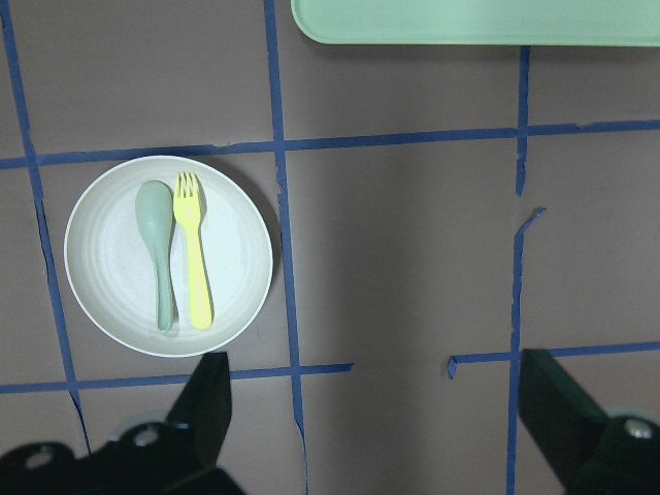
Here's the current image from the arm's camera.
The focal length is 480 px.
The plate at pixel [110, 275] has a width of 7.6in.
